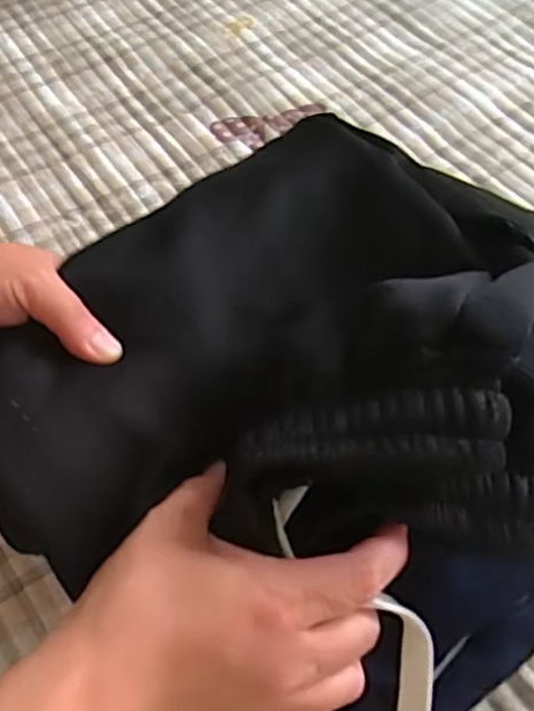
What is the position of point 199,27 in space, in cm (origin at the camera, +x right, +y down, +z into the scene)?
(-6.6, -32.5, 62.0)

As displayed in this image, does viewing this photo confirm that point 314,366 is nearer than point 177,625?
No

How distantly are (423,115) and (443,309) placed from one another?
1.162ft

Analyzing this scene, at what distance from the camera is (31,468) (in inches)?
12.14

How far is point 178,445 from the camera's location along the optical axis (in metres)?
0.308

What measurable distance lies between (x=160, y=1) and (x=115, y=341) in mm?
485

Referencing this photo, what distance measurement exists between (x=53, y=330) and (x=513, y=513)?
0.215 meters

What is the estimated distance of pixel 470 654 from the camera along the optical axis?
33.4 cm

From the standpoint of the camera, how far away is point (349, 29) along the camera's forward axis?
61.6 centimetres

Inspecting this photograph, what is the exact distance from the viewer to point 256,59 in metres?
0.592

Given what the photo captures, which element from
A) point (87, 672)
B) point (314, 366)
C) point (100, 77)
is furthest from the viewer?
point (100, 77)

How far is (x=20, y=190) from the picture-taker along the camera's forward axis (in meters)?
0.531

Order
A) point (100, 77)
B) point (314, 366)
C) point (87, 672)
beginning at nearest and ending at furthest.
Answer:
point (87, 672)
point (314, 366)
point (100, 77)

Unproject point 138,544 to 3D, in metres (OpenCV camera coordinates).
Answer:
(-0.048, 0.068, 0.262)

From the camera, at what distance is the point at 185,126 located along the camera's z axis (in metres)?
0.567

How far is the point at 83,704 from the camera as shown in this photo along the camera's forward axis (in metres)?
0.229

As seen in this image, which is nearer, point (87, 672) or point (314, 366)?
point (87, 672)

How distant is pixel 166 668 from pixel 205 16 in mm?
588

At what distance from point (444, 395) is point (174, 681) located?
0.442 ft

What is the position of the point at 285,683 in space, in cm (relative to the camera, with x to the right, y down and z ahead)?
(0.6, 11.1, 25.6)

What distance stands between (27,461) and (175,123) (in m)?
0.365

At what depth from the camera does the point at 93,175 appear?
1.767 feet
